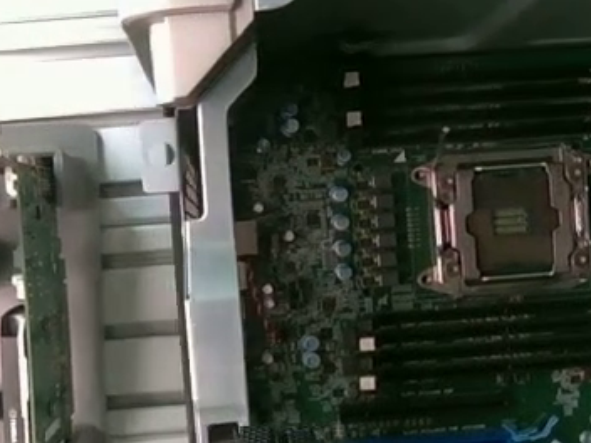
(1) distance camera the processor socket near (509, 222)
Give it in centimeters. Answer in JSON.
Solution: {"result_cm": 36.3}
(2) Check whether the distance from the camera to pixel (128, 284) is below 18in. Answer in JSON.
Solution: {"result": true}
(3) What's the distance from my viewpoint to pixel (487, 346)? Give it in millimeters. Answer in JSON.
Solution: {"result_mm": 360}
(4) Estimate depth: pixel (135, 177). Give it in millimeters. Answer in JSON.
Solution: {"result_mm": 366}
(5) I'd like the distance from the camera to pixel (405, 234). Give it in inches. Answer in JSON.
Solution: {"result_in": 14.2}
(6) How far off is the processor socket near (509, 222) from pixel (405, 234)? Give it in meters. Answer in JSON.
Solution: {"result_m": 0.056}
